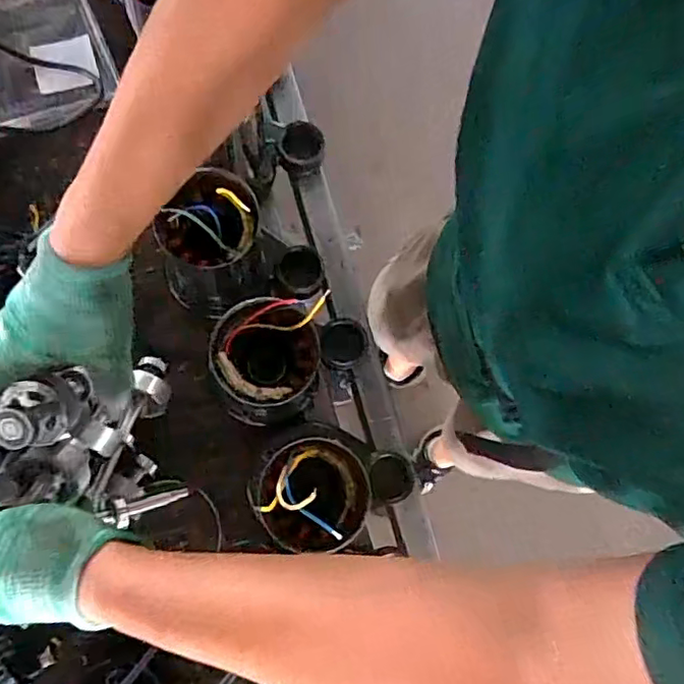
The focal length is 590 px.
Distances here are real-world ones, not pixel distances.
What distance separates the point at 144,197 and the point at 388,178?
1207 millimetres

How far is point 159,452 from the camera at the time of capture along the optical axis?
631 millimetres

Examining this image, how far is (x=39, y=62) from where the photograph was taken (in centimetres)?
67.9

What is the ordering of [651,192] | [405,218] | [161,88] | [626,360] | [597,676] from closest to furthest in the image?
[651,192] < [597,676] < [626,360] < [161,88] < [405,218]

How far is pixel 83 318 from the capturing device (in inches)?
15.25

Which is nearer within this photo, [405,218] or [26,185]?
[26,185]

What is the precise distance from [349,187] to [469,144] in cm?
115.5

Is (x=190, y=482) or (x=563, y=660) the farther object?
(x=190, y=482)

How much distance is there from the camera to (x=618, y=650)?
10.98 inches

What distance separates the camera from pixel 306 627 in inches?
12.20

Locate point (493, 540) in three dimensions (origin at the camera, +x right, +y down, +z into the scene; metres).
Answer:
(0.307, 0.404, 1.206)

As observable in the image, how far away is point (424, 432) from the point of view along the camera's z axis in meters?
1.41

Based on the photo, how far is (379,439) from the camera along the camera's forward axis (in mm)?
1398

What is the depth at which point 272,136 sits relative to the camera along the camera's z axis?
68.0 cm

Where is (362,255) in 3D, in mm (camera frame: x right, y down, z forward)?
(54, -224, 1547)

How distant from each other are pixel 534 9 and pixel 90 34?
23.09 inches

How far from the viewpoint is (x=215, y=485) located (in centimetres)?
63.8

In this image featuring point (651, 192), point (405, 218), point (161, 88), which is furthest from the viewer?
point (405, 218)

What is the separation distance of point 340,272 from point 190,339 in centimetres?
90.6

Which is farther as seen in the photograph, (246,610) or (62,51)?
(62,51)

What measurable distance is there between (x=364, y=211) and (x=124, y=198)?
118.6 cm

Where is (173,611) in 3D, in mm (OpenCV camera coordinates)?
(-93, 148, 327)

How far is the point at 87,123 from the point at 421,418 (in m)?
0.99
